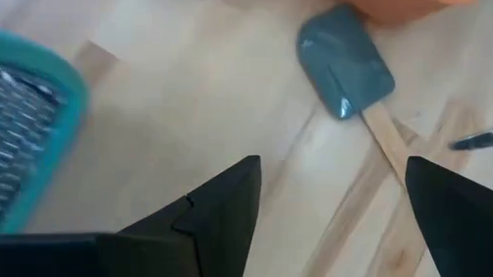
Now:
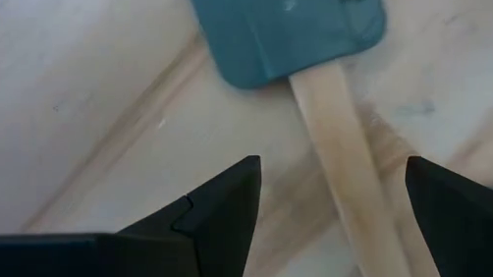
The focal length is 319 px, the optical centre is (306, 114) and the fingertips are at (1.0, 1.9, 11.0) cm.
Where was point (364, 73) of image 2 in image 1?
[390, 104]
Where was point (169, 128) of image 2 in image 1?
[316, 144]
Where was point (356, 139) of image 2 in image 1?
[393, 131]
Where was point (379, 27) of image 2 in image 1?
[392, 84]
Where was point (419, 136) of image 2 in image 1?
[417, 126]
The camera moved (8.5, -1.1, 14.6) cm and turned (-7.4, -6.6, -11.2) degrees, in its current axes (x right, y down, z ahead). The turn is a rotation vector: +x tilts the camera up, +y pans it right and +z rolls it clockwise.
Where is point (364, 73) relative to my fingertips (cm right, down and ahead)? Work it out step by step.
In image 1: (390, 104)
Lens distortion: small
Without the rotation = (390, 104) rotated by (7.4, 6.6, 11.2) degrees = (436, 83)
Disparity in x = 436 - 364 = 72 px
Pixels from centre = 436 - 306 = 130 px
Depth = (focal length * move right - pixels from centre * move ahead) / disparity = (319 * 8.5 - 130 * 14.6) / 72 = (2711.5 - 1898) / 72 = 813.5 / 72 = 11.3 cm
Right of the camera = (x - centre x) * depth / focal length = (364 - 306) * 11.3 / 319 = 2.1 cm
Down from the camera = (y - centre y) * depth / focal length = (73 - 114) * 11.3 / 319 = -1.5 cm
From the fingertips = (right, down, depth) - fingertips = (2.1, -1.5, 11.3) - (1.0, 1.9, 11.0) = (1.1, -3.4, 0.3) cm
If I closed now, would that point be between the fingertips? no
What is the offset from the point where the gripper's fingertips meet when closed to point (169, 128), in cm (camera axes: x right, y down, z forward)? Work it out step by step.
In image 1: (316, 144)
Lens distortion: small
Without the rotation = (316, 144) rotated by (7.4, 6.6, 11.2) degrees = (351, 108)
Disparity in x = 351 - 169 = 182 px
Pixels from centre = 351 - 306 = 45 px
Depth = (focal length * move right - pixels from centre * move ahead) / disparity = (319 * 8.5 - 45 * 14.6) / 182 = (2711.5 - 657) / 182 = 2054.5 / 182 = 11.3 cm
Right of the camera = (x - centre x) * depth / focal length = (169 - 306) * 11.3 / 319 = -4.9 cm
Down from the camera = (y - centre y) * depth / focal length = (128 - 114) * 11.3 / 319 = 0.5 cm
From the fingertips = (right, down, depth) - fingertips = (-4.9, 0.5, 11.3) - (1.0, 1.9, 11.0) = (-5.9, -1.4, 0.3) cm
If I closed now, would that point be between the fingertips? no
